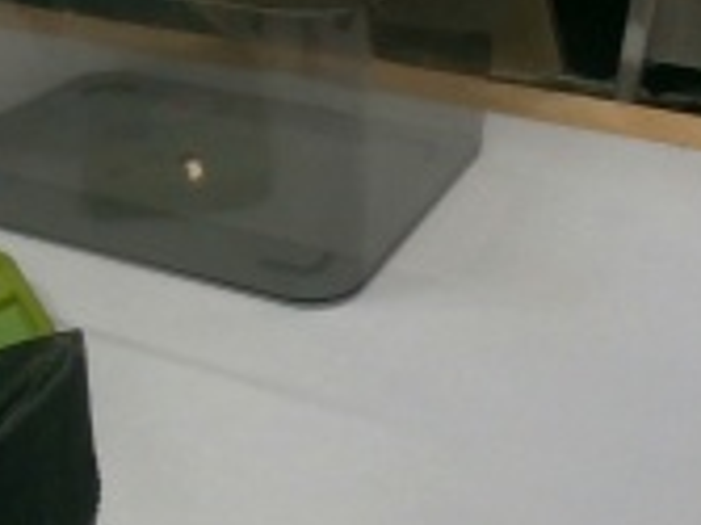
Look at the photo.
**Question:** Please tell me the depth of point <308, 426> as seen from the camera. Use millimeters.
**Answer:** Along the camera's viewing axis, point <308, 426> is 255 mm out.

**Question:** For this photo, is point <421, 291> or point <501, 443> closer to the camera?
**Answer:** Checking point <421, 291> against point <501, 443>, the one with less depth is point <501, 443>.

**Question:** Tell me the distance from the camera to point <69, 317>. Use millimeters.
**Answer:** From the viewpoint of this photo, point <69, 317> is 302 mm away.

**Question:** Compute the norm of the vector from point <283, 157> to point <300, 153>. Use millimeters.
**Answer:** Measured in 3D, the distance from point <283, 157> to point <300, 153> is 6 mm.

**Question:** Camera distance of point <178, 191> (millimeters)?
**Answer:** The z-distance from the camera to point <178, 191> is 305 mm.

